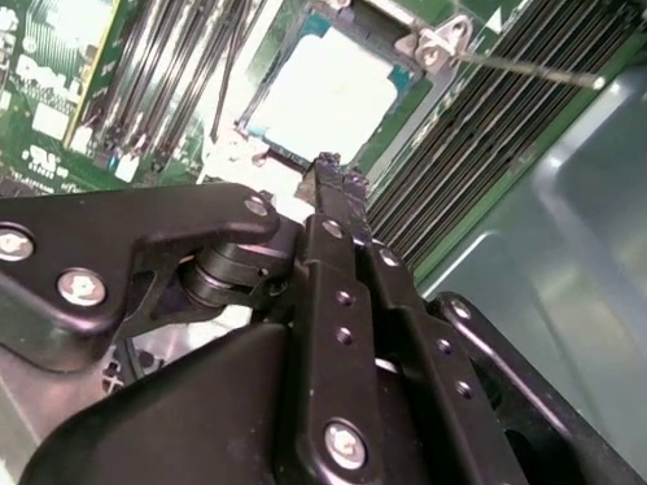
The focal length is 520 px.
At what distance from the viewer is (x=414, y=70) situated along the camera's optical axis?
19.5 cm

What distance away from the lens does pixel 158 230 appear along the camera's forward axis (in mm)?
89

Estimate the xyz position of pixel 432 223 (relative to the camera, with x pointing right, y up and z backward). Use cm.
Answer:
(4.9, 0.9, -23.9)

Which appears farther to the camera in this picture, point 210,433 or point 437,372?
point 437,372

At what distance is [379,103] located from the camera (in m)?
0.198

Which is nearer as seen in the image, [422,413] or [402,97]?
[422,413]

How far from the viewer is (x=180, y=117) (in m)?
0.205

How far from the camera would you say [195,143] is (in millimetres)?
214

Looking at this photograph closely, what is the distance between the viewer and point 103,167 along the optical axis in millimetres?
220

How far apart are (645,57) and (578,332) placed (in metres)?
0.108

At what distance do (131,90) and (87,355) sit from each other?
0.508ft

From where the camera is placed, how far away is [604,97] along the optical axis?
206 millimetres

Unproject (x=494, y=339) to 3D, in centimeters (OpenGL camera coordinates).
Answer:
(3.7, -2.1, -11.5)

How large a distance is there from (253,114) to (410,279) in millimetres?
109

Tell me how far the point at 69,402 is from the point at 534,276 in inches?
6.85

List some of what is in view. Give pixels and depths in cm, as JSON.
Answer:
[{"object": "cpu", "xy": [327, 97], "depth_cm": 19.6}]

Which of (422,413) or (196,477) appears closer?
(196,477)

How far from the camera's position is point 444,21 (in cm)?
18.9
